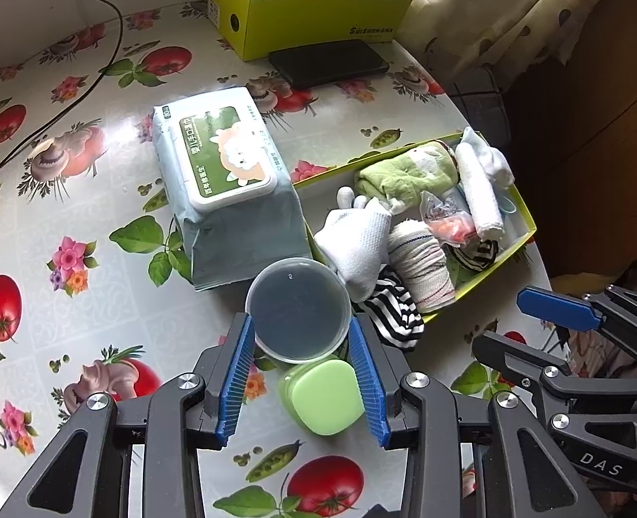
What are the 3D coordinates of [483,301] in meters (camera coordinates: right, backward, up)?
(0.187, -0.311, -0.049)

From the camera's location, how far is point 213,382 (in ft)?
0.262

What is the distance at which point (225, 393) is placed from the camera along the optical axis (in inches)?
3.05

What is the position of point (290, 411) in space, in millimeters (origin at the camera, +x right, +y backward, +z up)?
(-18, -199, -108)

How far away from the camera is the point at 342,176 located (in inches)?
11.06

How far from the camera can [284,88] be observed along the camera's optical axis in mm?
329

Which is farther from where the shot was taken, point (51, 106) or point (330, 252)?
point (51, 106)

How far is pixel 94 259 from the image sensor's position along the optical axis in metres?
0.223

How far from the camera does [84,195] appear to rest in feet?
0.765

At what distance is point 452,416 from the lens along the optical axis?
0.221 ft

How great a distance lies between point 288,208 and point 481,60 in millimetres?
853

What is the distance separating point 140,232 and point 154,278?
4.6 centimetres

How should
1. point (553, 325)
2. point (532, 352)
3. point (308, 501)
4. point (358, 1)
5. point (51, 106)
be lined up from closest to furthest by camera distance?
1. point (532, 352)
2. point (308, 501)
3. point (51, 106)
4. point (358, 1)
5. point (553, 325)

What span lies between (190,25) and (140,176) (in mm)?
284

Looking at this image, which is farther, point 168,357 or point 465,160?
point 465,160

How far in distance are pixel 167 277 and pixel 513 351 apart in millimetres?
251

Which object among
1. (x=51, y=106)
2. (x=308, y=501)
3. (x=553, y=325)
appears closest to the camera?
(x=308, y=501)

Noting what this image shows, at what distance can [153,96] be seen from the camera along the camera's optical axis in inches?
11.17

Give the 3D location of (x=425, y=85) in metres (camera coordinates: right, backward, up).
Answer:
(0.170, -0.402, 0.265)

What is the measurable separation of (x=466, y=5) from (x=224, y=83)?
43.5 centimetres

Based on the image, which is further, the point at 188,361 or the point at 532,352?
the point at 188,361

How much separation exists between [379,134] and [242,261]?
0.229 meters

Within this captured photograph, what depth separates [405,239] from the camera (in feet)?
0.840
